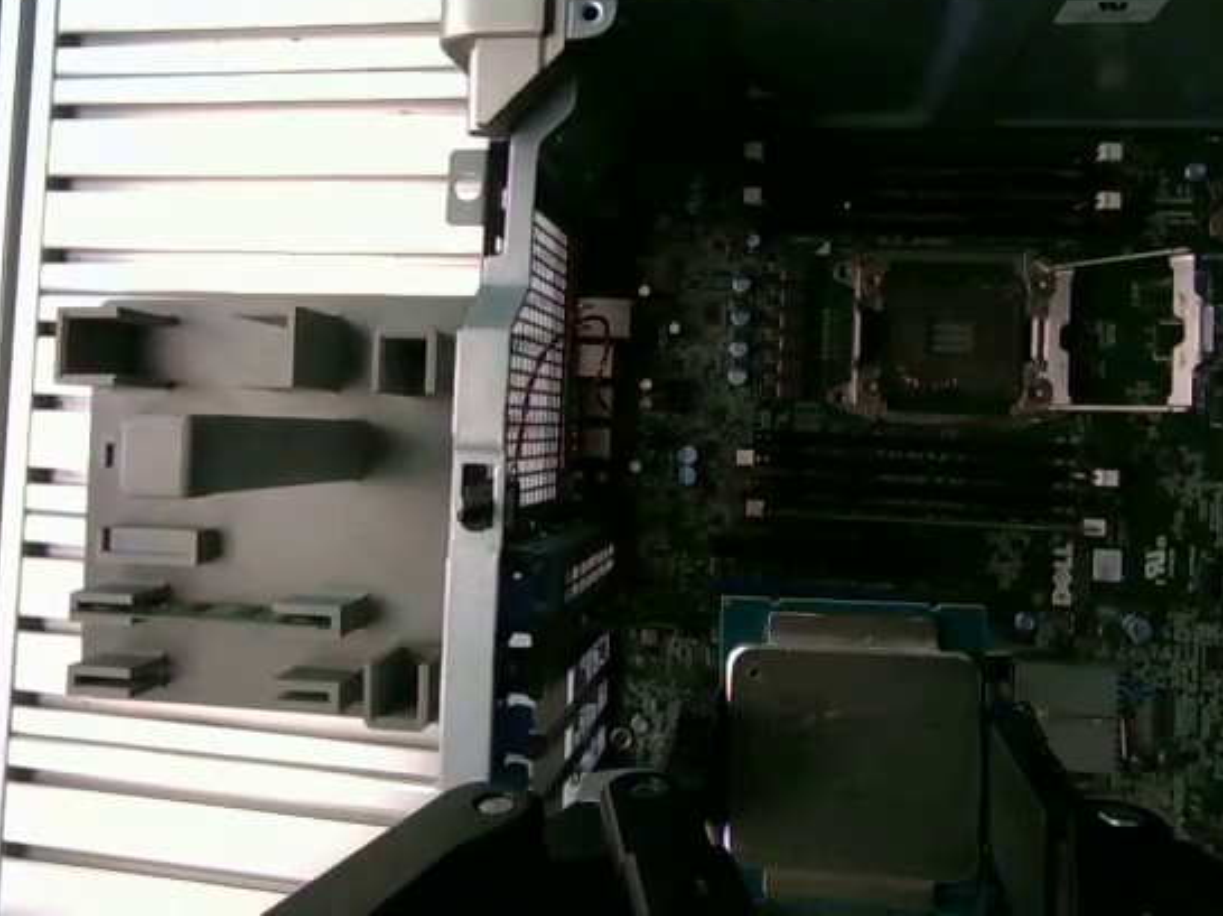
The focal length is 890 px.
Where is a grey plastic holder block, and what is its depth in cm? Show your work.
Position in the image: (126, 545)
Edges: (99, 543), (218, 548)
Size in the image = sqrt((218 - 99)^2 + (548 - 543)^2) = 119 px
Physical size ≈ 6.3 cm
Distance = focal length * physical size / size in the image = 890 * 6.3 / 119 = 47.1 cm
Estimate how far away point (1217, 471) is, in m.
0.367
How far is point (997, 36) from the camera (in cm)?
29.6
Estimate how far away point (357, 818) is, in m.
0.432
